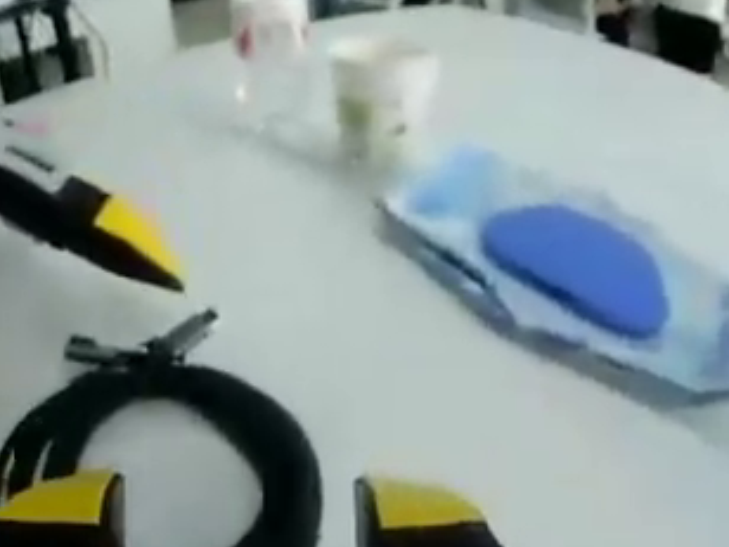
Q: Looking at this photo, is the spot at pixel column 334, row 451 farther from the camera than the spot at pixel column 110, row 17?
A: no
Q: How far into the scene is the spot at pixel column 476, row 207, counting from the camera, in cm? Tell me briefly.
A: I'd say 28.3 cm.
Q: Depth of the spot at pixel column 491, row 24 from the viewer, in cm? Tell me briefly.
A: The camera is 87.7 cm from the spot at pixel column 491, row 24.
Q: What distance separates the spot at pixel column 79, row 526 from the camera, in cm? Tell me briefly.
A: I'd say 7.6 cm.
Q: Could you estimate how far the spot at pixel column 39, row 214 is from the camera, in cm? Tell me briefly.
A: Estimated at 17.6 cm.
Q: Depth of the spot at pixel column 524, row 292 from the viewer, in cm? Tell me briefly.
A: Its depth is about 23.7 cm.
